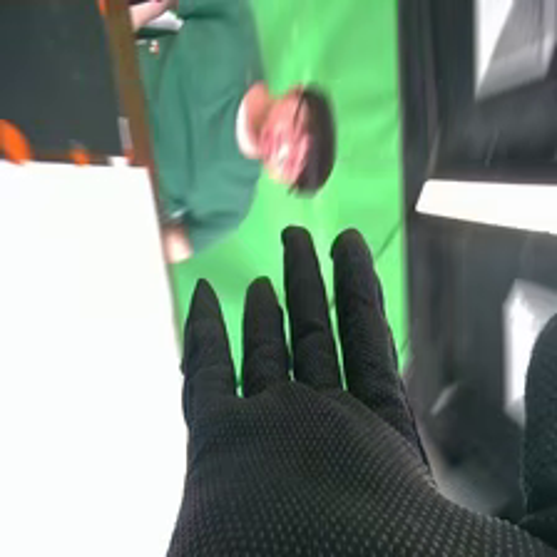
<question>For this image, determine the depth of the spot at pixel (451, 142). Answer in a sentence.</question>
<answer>The spot at pixel (451, 142) appears at a camera distance of 181 centimetres.</answer>
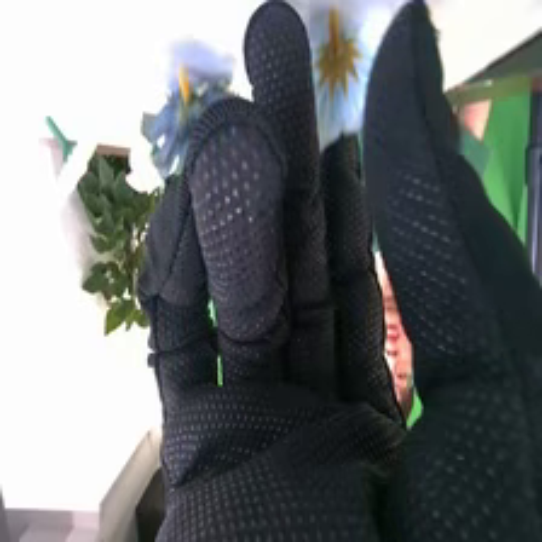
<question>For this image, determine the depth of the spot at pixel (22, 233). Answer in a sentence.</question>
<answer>The spot at pixel (22, 233) appears at a camera distance of 171 centimetres.</answer>
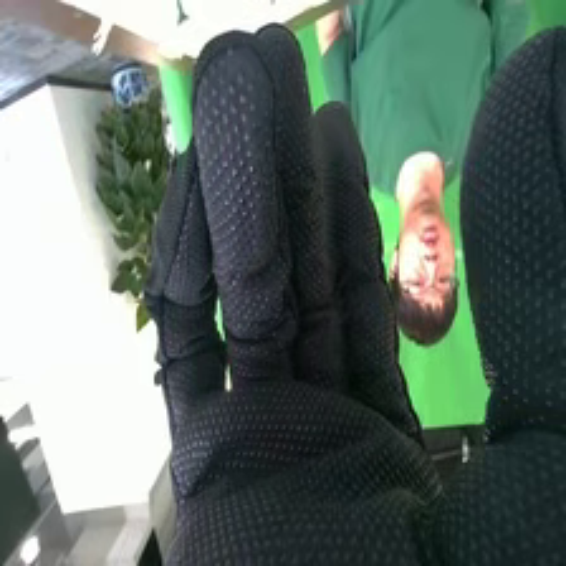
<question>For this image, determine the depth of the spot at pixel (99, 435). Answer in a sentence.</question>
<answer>The spot at pixel (99, 435) appears at a camera distance of 204 centimetres.</answer>
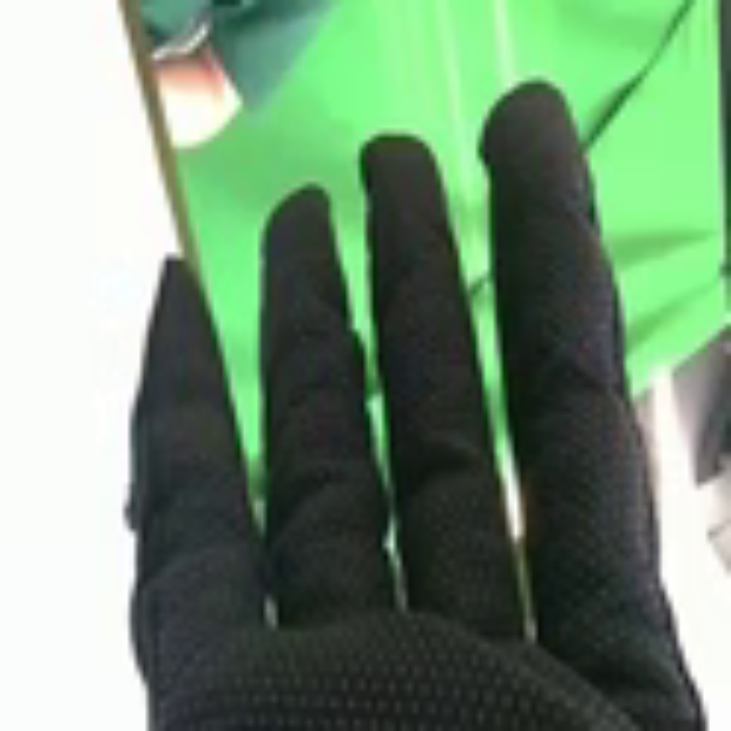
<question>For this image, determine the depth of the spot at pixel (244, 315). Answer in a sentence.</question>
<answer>The spot at pixel (244, 315) appears at a camera distance of 138 centimetres.</answer>
